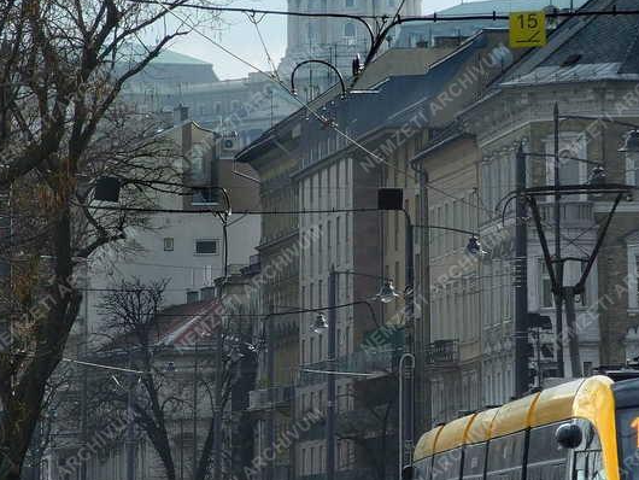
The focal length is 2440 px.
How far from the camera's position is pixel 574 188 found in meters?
33.7

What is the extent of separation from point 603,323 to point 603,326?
0.32 feet

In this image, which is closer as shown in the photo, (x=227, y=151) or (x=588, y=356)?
(x=227, y=151)

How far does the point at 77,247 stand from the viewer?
899 inches

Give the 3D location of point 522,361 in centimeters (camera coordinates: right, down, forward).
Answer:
(368, 219, 4408)

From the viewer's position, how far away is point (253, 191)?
85.0 ft

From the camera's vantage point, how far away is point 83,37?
1902 centimetres

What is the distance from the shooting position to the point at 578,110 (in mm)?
78306

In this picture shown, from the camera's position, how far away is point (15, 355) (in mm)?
20303

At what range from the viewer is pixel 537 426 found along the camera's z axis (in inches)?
801

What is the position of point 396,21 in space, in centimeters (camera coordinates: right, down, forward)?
(77, -219, 2445)

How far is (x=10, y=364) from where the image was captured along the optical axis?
64.1 feet

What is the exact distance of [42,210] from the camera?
66.1 feet

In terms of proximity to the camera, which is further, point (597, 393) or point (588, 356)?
point (588, 356)

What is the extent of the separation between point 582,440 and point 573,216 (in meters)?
60.8

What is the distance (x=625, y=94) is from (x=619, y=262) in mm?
5595

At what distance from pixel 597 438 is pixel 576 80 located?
60.1 metres

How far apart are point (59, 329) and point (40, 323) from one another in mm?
237

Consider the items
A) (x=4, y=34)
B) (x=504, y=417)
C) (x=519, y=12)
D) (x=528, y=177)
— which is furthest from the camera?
(x=528, y=177)

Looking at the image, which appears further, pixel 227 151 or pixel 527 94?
pixel 527 94

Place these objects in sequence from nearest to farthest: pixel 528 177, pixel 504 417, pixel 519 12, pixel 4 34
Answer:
pixel 4 34, pixel 504 417, pixel 519 12, pixel 528 177

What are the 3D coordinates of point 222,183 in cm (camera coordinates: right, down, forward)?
(-94, -54, 2378)

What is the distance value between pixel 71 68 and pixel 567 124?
59689mm
